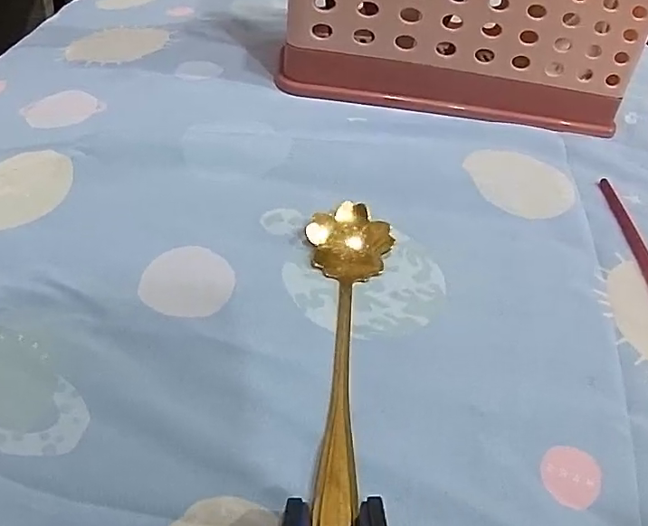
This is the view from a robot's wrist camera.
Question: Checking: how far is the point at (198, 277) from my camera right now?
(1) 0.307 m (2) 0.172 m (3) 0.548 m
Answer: 2

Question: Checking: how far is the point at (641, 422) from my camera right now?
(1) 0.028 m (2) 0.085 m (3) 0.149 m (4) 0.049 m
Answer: 3

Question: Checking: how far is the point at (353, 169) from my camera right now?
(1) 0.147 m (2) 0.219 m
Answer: 2

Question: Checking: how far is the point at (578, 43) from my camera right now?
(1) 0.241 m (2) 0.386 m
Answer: 1

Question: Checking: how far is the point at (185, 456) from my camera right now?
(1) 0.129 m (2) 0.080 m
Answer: 1

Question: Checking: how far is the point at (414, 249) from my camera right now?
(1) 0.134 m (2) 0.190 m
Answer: 2

